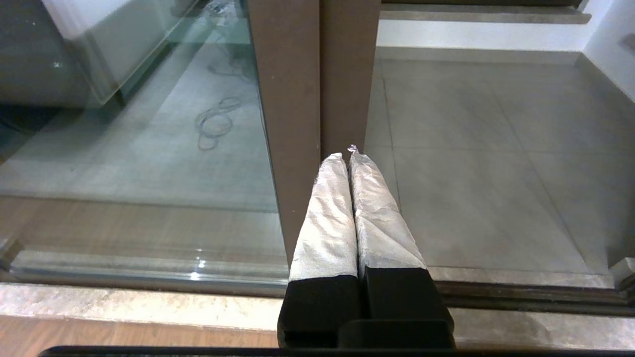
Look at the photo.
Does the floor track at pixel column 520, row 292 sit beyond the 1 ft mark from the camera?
Yes.
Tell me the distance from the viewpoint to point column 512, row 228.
About 4.0 ft.
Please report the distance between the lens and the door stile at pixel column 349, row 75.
About 1.6 ft.
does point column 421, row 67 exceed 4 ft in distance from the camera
Yes.
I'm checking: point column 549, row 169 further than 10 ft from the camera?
No.
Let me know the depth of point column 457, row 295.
About 3.4 ft.
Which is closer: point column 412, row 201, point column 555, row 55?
Point column 412, row 201.
